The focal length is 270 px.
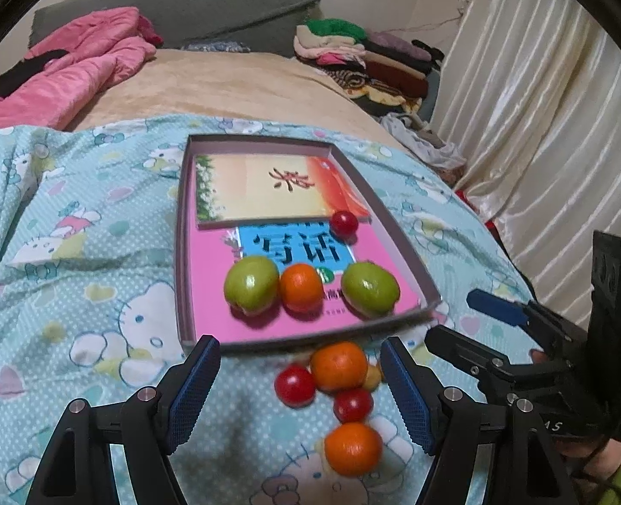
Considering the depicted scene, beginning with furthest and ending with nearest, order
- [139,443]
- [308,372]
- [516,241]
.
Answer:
[516,241], [308,372], [139,443]

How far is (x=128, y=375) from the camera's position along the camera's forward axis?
125mm

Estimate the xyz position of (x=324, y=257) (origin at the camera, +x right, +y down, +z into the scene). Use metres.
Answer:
(0.013, 0.004, 0.264)

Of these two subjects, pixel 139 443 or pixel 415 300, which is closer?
pixel 139 443

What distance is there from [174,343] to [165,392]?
0.373 ft

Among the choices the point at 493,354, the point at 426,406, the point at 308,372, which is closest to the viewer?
the point at 426,406

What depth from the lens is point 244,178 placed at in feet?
1.00

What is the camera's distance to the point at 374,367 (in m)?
0.19

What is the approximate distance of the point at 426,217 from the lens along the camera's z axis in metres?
0.35

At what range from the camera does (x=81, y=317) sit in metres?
0.14

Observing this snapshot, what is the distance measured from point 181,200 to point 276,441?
0.22 m

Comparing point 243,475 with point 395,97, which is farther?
point 395,97

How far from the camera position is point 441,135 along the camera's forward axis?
60.74 inches

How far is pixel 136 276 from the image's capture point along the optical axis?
7.48 inches

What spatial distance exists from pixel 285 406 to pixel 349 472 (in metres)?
0.07

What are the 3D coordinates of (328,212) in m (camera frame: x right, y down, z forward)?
(0.021, -0.046, 0.301)

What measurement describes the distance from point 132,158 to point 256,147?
17.7 centimetres

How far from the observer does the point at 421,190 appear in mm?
453

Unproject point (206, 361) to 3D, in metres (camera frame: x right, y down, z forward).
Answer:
(-0.041, 0.042, 0.093)

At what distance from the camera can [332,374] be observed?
6.45 inches

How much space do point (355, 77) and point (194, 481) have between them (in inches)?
67.83

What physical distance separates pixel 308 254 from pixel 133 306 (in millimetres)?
167

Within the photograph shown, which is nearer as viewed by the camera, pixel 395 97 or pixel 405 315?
pixel 405 315
